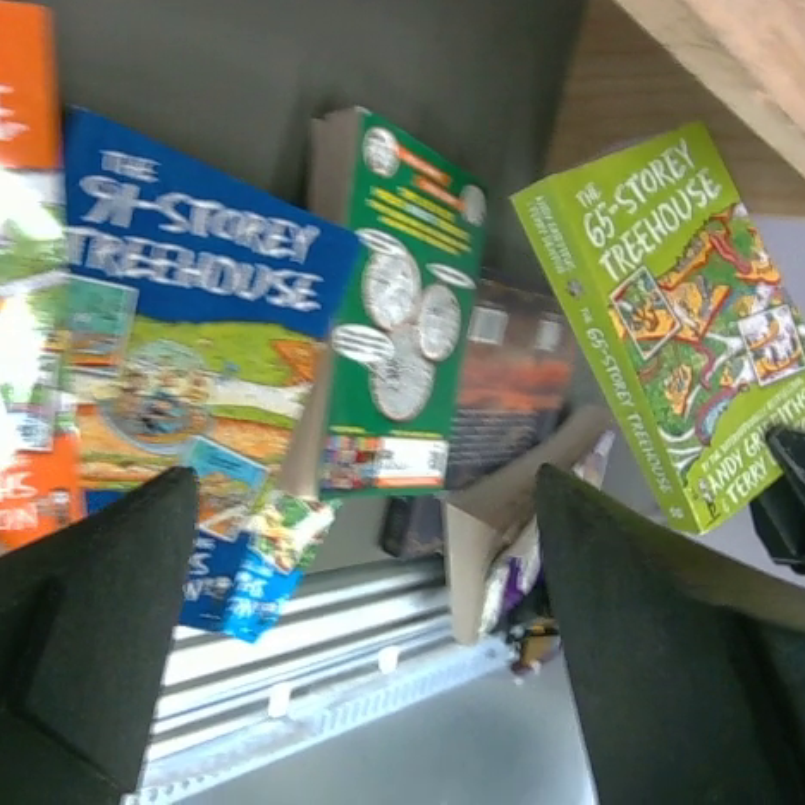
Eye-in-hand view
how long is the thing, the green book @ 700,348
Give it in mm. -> 199
